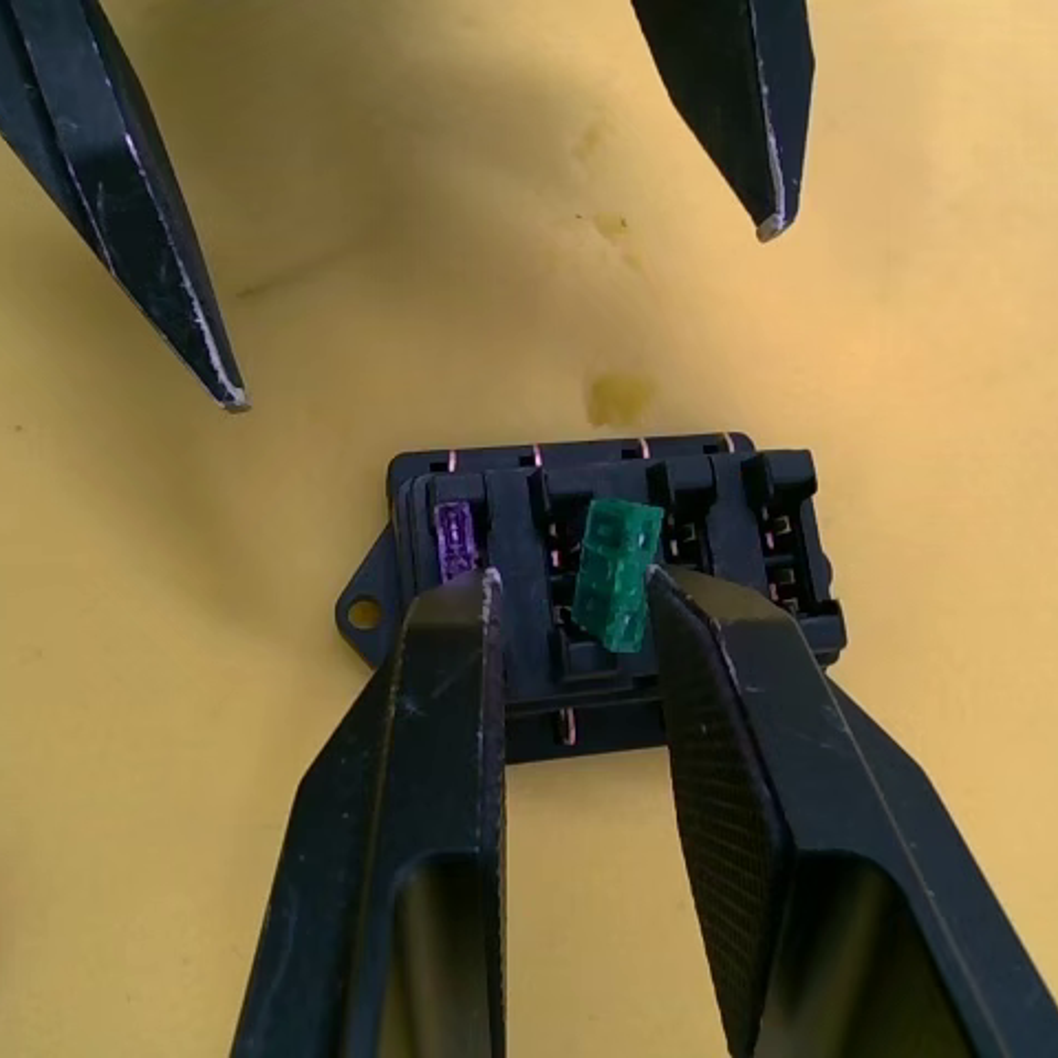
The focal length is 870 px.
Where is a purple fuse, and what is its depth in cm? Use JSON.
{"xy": [452, 534], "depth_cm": 12.5}
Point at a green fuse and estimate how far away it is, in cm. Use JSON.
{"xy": [620, 530], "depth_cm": 11.8}
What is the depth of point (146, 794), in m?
0.13
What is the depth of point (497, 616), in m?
0.09
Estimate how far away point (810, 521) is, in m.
0.13
